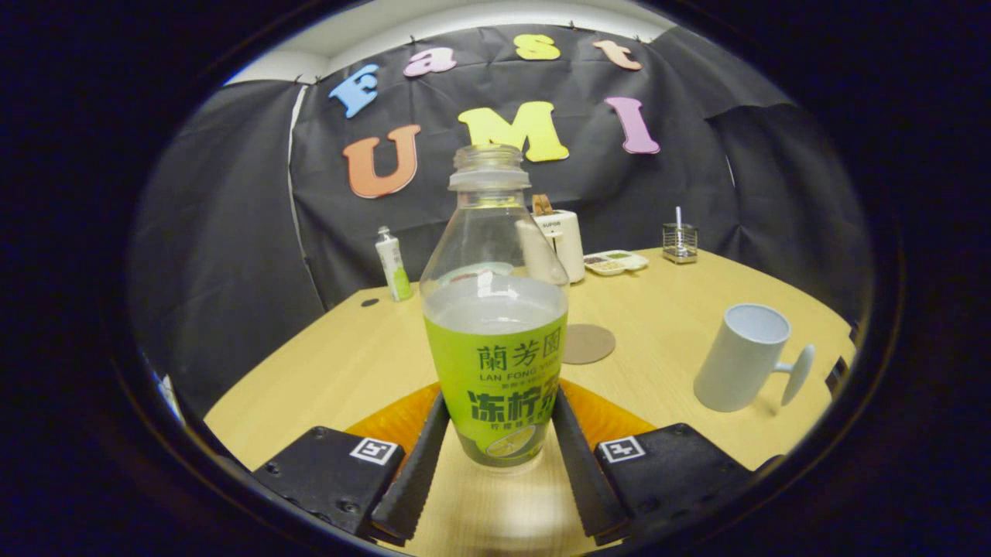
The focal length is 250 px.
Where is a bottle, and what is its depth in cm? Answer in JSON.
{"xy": [493, 281], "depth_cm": 9.0}
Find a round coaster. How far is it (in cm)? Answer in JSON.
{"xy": [590, 341], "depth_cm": 30.6}
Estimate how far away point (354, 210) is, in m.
0.721
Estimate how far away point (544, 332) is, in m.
0.091
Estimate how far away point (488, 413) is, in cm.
9.8
